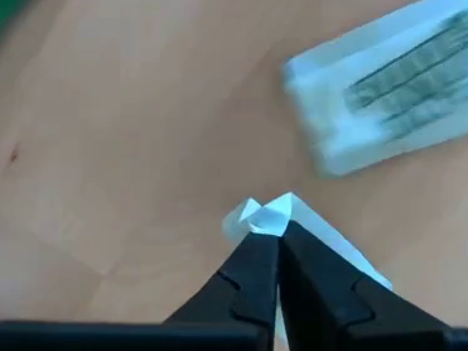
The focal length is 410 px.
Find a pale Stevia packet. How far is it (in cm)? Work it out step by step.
Location: (435, 71)
Edge pixels: (406, 6), (460, 136)
Size in the image = √((460 - 406)² + (136 - 6)²) = 141 px
Real size ≈ 3.7 cm
Distance = focal length · real size / size in the image = 410 · 3.7 / 141 = 10.8 cm
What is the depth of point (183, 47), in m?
0.101
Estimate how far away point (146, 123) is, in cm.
10.7
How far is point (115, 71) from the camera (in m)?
0.103
